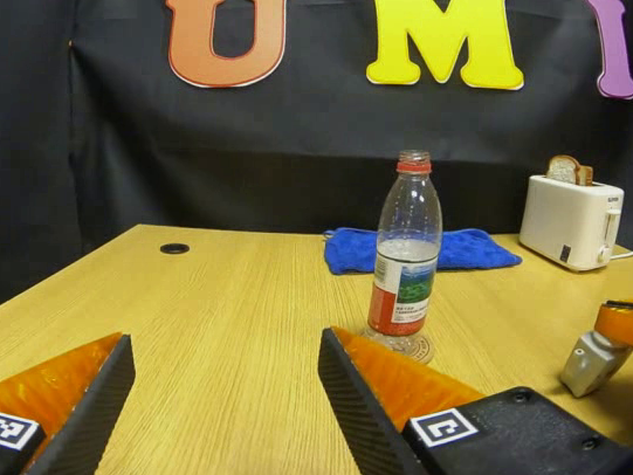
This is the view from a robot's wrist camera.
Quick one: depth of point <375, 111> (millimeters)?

652 mm

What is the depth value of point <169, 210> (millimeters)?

767 mm

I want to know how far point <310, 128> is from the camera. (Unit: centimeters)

66.7 cm

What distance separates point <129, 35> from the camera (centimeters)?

62.8 cm

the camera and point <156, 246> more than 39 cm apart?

yes

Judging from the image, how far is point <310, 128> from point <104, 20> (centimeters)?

57.3 cm

